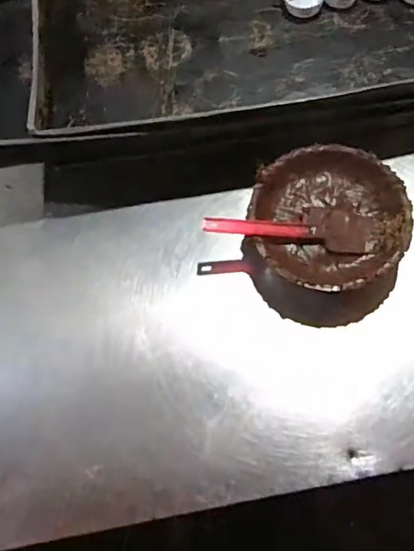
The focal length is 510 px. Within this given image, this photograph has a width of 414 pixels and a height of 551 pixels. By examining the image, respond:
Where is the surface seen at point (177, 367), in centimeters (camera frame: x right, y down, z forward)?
(-3.0, 10.0, 65.9)

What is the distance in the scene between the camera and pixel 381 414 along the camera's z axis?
2.037ft

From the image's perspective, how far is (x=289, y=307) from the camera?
2.187ft

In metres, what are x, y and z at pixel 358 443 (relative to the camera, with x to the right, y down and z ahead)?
(0.174, 0.180, 0.615)

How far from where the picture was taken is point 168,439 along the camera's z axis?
0.640 meters

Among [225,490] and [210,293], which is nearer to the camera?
[225,490]

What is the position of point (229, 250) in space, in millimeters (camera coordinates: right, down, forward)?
(33, -40, 701)

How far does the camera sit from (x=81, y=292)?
705 mm

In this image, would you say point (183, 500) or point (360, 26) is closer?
point (183, 500)

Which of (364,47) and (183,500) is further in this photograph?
(364,47)

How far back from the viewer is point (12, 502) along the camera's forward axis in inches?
24.79

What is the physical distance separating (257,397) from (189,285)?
0.162 metres

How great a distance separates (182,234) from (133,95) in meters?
0.217

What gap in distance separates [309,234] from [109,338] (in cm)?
28.1

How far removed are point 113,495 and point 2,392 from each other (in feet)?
0.591

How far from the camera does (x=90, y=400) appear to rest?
26.02 inches

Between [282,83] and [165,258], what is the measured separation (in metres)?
0.302

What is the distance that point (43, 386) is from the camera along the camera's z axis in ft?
2.212

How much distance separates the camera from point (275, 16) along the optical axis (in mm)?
737

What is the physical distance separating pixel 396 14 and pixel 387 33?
48mm

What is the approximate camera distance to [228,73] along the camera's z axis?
2.341 ft
